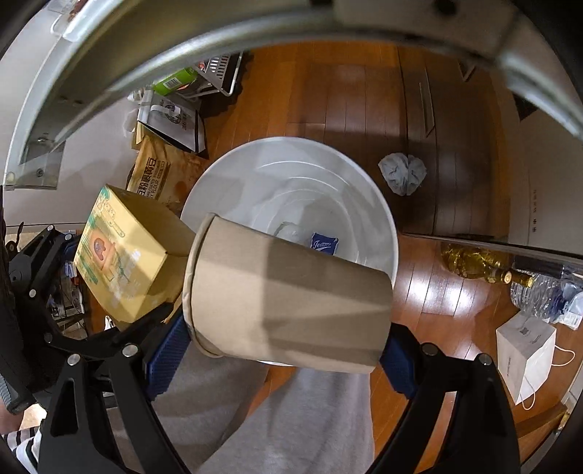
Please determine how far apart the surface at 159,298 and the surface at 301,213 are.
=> It's about 13.2 in.
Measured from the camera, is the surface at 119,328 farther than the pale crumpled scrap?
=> No.
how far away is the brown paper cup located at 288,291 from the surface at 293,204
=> Looks like 14.0 in.
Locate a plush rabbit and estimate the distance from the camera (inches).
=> This photo doesn't show any plush rabbit.
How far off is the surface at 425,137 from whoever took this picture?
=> Maybe 14.8 in.
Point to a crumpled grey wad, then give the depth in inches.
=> 403,173, 23.1 in
